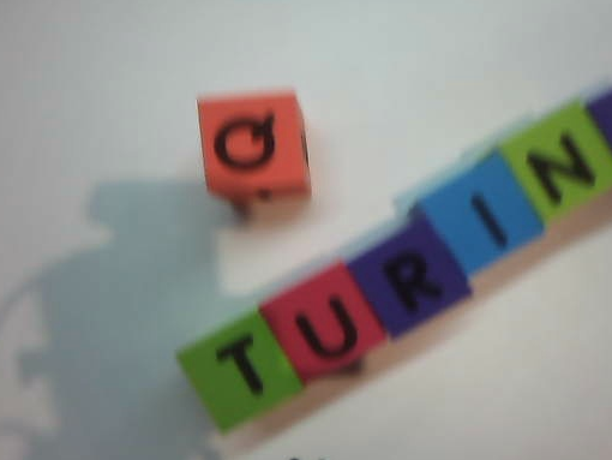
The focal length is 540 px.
(1) Is the red block at (323, 322) more than 3 centimetres wide, edge to edge? Reply YES or NO.
Solution: YES.
(2) How much distance separates the camera from the orange block at (251, 133)? Use cm.
Solution: 28.3 centimetres.
(3) teleop here, will the blue block at (484, 215) fit between the pads at 3 centimetres open? Reply YES or NO.
Solution: NO.
(4) What's the depth of the blue block at (484, 215) in this frame? Use cm.
Solution: 28.3 centimetres.
